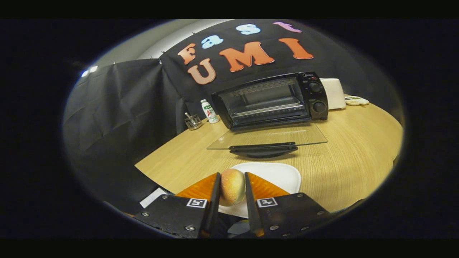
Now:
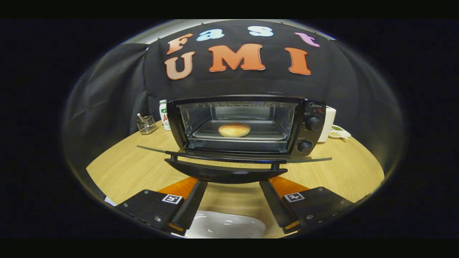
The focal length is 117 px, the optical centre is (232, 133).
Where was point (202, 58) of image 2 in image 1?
[218, 62]
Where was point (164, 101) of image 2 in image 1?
[204, 100]
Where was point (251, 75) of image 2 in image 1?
[267, 68]
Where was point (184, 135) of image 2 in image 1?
[228, 116]
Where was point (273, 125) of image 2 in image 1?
[293, 99]
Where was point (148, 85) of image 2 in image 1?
[181, 94]
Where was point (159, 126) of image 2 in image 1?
[204, 123]
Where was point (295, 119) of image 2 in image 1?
[300, 88]
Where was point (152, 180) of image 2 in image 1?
[205, 153]
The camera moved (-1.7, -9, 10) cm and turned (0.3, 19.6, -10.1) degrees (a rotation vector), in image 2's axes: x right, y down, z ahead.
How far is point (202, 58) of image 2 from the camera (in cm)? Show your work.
In image 1: (218, 62)
Lens distortion: too large to triangulate
Depth ≈ 62.7 cm
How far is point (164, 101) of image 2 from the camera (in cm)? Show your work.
In image 1: (204, 100)
Lens distortion: too large to triangulate
Depth ≈ 49.9 cm
